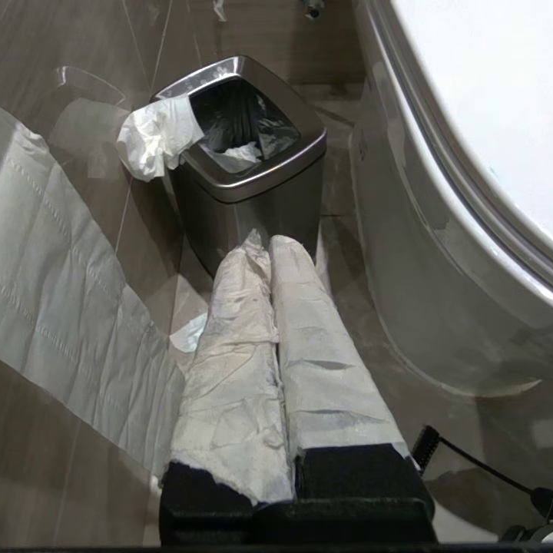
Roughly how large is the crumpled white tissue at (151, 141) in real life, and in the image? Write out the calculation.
Real size ≈ 10.5 cm
Endpoints: (118, 155), (197, 123)
Apparent size = √((197 - 118)² + (155 - 123)²) = 85 px
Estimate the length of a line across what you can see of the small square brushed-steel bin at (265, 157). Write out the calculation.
Real size ≈ 21.0 cm
Endpoints: (170, 179), (326, 143)
Apparent size = √((326 - 170)² + (179 - 143)²) = 160 px
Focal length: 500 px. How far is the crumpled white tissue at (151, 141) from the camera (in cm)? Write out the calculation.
Distance = focal length · real size / apparent size = 500 · 10.5 / 85 = 61.8 cm
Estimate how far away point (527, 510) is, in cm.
61.3
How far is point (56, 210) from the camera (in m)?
0.25
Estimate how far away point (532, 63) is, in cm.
40.6
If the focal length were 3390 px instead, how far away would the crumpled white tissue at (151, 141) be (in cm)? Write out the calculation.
Distance = focal length · real size / apparent size = 3390 · 10.5 / 85 = 418.8 cm
